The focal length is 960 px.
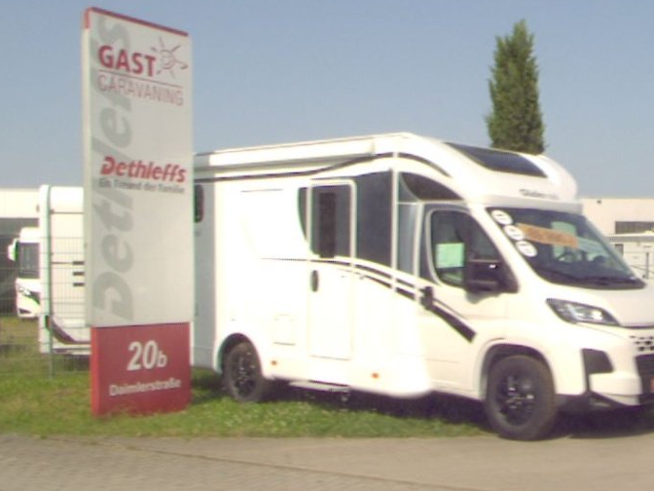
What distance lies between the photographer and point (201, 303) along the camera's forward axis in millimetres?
11663

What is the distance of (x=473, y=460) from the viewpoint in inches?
287

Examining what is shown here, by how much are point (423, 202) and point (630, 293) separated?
7.04 ft

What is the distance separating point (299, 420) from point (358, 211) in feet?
6.70

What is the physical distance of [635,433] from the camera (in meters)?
8.28

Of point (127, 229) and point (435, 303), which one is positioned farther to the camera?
point (127, 229)

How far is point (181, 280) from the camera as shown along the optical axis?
1086 cm

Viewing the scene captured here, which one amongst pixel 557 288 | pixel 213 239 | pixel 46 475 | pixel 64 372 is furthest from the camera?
pixel 64 372

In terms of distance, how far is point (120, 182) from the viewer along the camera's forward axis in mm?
10233

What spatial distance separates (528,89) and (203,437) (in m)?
7.50

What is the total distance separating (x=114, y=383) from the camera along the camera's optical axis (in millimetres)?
10175

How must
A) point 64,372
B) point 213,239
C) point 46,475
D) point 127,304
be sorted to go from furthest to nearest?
point 64,372 → point 213,239 → point 127,304 → point 46,475

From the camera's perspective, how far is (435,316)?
29.5ft

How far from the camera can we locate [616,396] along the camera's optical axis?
777 cm

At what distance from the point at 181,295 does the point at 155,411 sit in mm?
1239

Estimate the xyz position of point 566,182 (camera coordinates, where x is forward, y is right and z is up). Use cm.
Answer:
(981, 251, 64)

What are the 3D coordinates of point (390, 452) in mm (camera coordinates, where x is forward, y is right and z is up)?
(7668, 522, -1604)

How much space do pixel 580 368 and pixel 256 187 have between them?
4492mm

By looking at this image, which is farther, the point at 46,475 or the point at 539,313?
the point at 539,313

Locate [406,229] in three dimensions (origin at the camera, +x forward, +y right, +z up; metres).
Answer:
(9.18, 0.77, 0.15)

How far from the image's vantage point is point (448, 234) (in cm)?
956

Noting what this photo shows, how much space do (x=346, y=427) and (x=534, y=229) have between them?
250 cm

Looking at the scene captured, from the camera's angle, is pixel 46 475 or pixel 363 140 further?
pixel 363 140
